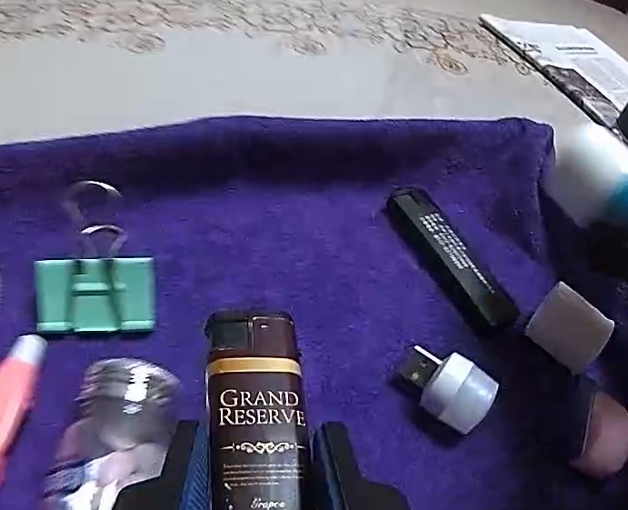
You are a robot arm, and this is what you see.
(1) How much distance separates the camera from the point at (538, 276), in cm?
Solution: 25.8
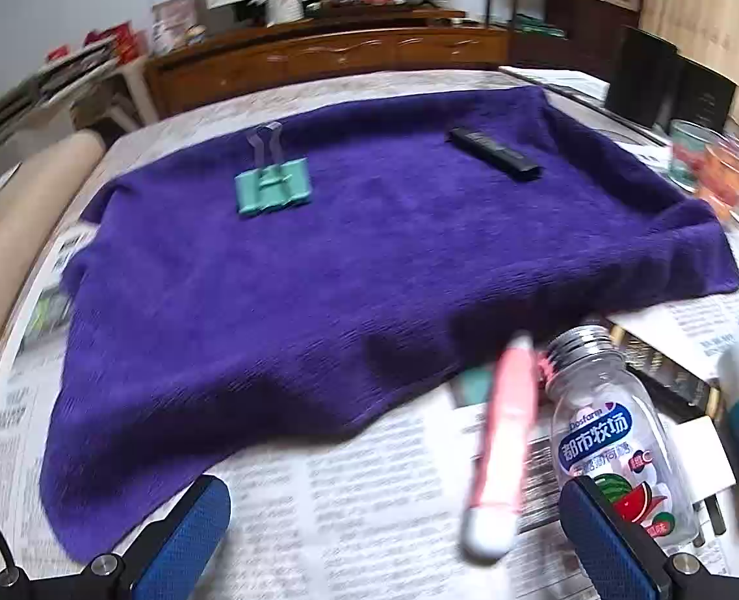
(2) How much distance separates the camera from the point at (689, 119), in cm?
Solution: 32.7
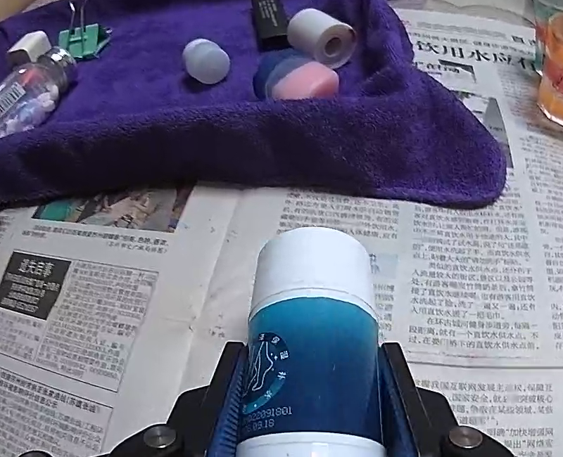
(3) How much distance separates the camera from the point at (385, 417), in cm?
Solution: 9.2
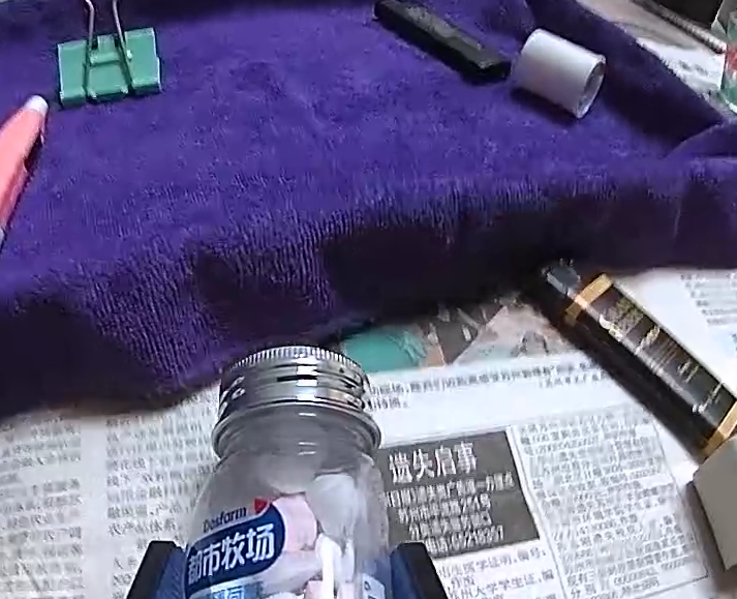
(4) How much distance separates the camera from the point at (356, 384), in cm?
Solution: 11.6
